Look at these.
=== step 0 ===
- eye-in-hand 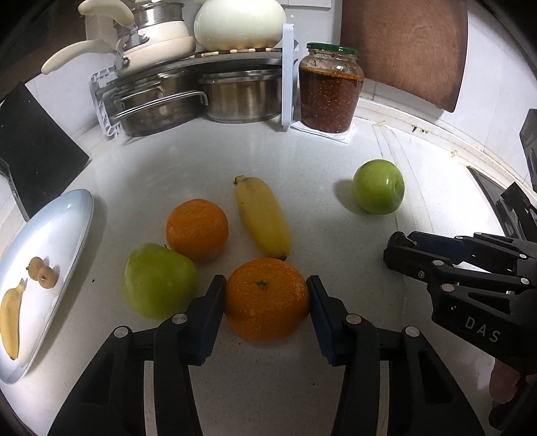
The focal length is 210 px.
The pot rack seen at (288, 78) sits 215 mm from the camera.
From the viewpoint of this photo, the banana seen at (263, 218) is 144 mm away.
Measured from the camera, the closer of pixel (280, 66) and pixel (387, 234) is pixel (387, 234).
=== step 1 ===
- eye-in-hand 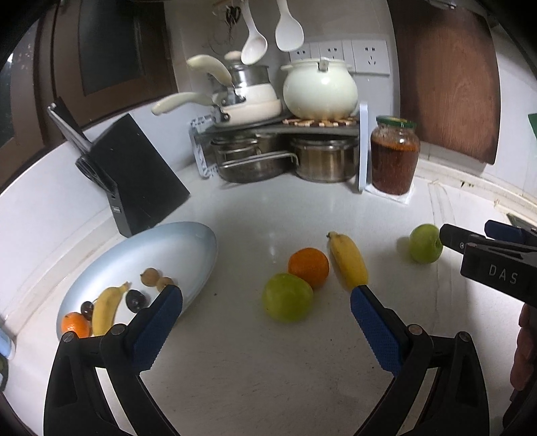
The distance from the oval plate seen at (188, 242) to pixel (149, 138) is 306 mm.
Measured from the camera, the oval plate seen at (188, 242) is 307 mm away.
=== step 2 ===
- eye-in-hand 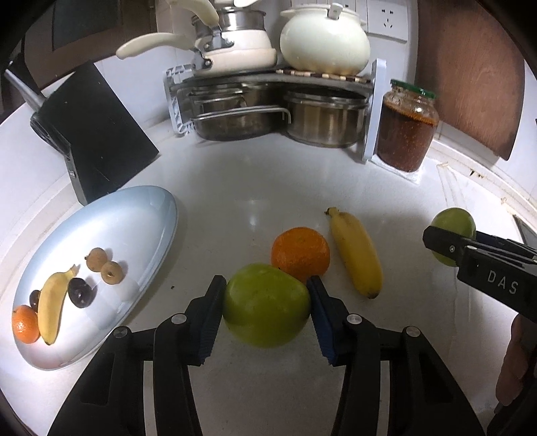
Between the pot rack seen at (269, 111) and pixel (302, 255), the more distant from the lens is the pot rack seen at (269, 111).
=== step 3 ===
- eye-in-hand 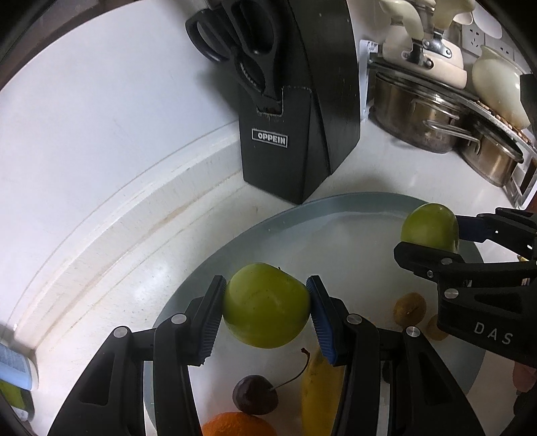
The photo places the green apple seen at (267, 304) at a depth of 87 mm.
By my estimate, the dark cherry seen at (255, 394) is 90 mm from the camera.
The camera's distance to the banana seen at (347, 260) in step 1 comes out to 214 mm.
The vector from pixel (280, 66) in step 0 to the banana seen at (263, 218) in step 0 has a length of 275 mm.
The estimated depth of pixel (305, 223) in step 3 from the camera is 174 mm.
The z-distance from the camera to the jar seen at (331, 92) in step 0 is 236 mm.
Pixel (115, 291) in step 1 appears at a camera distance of 220 mm.
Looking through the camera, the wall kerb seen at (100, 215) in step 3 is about 165 mm away.
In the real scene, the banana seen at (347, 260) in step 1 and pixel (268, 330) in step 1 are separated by 113 mm, point to point.
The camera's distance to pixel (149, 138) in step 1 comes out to 408 mm.
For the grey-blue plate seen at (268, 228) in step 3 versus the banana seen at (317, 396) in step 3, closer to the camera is the banana.
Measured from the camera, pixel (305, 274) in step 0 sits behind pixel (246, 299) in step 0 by 48 mm.
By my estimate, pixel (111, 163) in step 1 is 262 mm from the camera.
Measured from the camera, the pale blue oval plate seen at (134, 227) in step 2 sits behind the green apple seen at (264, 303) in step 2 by 120 mm.
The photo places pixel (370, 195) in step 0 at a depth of 153 mm.
